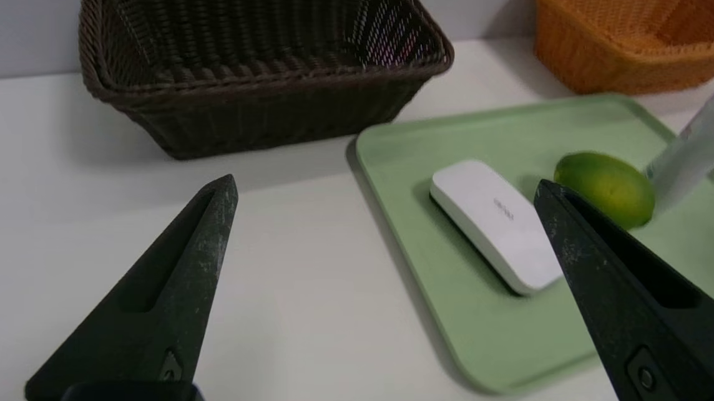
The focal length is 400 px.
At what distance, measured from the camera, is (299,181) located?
1.220 feet

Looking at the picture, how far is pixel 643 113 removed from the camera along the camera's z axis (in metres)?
0.498

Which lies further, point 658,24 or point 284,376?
point 658,24

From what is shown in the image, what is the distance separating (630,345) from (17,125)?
489 mm

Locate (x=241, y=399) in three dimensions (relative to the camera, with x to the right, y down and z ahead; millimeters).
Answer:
(-72, 125, 250)

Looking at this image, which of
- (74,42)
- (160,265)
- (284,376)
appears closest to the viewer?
(160,265)

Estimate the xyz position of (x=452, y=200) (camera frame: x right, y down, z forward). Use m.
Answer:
(0.080, 0.000, 0.337)

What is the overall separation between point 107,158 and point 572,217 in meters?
0.387

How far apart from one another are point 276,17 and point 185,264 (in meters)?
0.425

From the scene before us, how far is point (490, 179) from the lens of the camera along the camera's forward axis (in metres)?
0.356

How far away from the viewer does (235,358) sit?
0.265 metres

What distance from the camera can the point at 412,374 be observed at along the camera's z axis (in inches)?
10.73

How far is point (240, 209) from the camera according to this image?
344 mm

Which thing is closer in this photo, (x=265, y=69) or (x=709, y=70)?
(x=265, y=69)

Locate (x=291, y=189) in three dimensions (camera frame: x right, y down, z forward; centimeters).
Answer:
(-6.0, -1.0, 36.5)

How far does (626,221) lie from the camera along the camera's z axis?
0.332 meters

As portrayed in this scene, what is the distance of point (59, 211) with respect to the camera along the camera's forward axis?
0.321 metres

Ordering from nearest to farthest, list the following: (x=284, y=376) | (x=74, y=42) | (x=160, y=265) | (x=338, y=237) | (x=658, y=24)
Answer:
(x=160, y=265)
(x=284, y=376)
(x=338, y=237)
(x=74, y=42)
(x=658, y=24)

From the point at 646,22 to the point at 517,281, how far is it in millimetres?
583

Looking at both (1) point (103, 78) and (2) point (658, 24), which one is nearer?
(1) point (103, 78)

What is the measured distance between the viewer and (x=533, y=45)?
571mm

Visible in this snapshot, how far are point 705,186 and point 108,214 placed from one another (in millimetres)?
590
